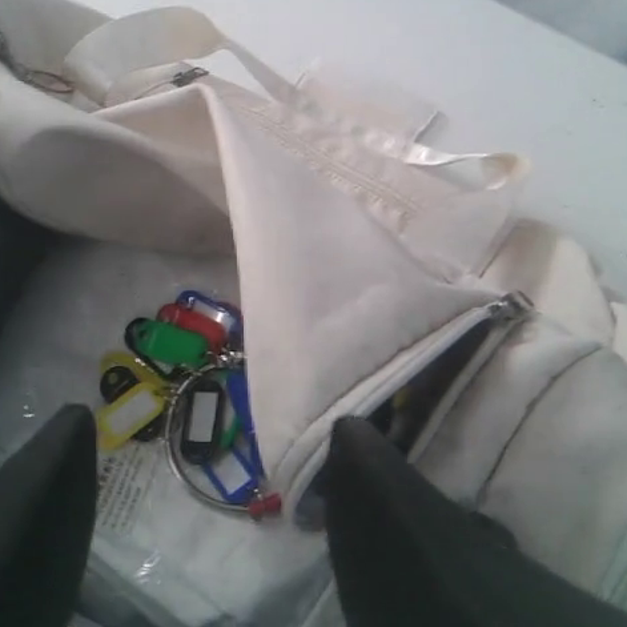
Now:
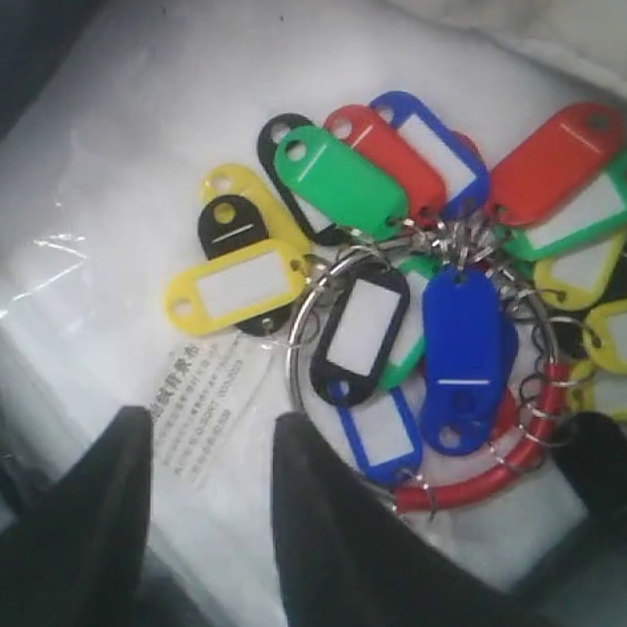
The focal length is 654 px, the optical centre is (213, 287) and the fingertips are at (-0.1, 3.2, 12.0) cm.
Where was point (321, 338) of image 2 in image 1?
[182, 429]
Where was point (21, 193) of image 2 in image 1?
[0, 400]
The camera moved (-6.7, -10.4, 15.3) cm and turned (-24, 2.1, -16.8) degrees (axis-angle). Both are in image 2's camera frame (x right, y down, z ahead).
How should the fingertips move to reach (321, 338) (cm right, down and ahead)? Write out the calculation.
In image 1: (182, 429)
Lens distortion: small
Corrected for the turn = (182, 429) rotated by (24, -2.1, 16.8) degrees = (158, 136)
Parallax in y = 136 - 338 = -202 px
Pixels from centre = 136 - 287 = -151 px
Depth = (focal length · move down - pixels from centre · move ahead) / parallax = (654 · (-10.4) - (-151) · 15.3) / (-202) = (-6801.6 - (-2310.3)) / (-202) = -4491.3 / (-202) = 22.2 cm
Right of the camera = (x - centre x) · depth / focal length = (321 - 213) · 22.2 / 654 = 3.7 cm
Down from the camera = (y - centre y) · depth / focal length = (338 - 287) · 22.2 / 654 = 1.7 cm
Offset = (right, down, depth) - fingertips = (3.7, 1.7, 22.2) - (-0.1, 3.2, 12.0) = (3.8, -1.5, 10.2) cm
If I closed now, would that point be between the fingertips? no
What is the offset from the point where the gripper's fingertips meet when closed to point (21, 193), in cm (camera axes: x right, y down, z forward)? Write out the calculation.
In image 1: (0, 400)
Lens distortion: small
Corrected for the turn = (0, 400) rotated by (24, -2.1, 16.8) degrees = (-18, 50)
Parallax in y = 50 - 193 = -143 px
Pixels from centre = 50 - 287 = -237 px
Depth = (focal length · move down - pixels from centre · move ahead) / parallax = (654 · (-10.4) - (-237) · 15.3) / (-143) = (-6801.6 - (-3626.1)) / (-143) = -3175.5 / (-143) = 22.2 cm
Right of the camera = (x - centre x) · depth / focal length = (21 - 213) · 22.2 / 654 = -6.5 cm
Down from the camera = (y - centre y) · depth / focal length = (193 - 287) · 22.2 / 654 = -3.2 cm
Offset = (right, down, depth) - fingertips = (-6.5, -3.2, 22.2) - (-0.1, 3.2, 12.0) = (-6.4, -6.4, 10.2) cm
If I closed now, would that point be between the fingertips? no
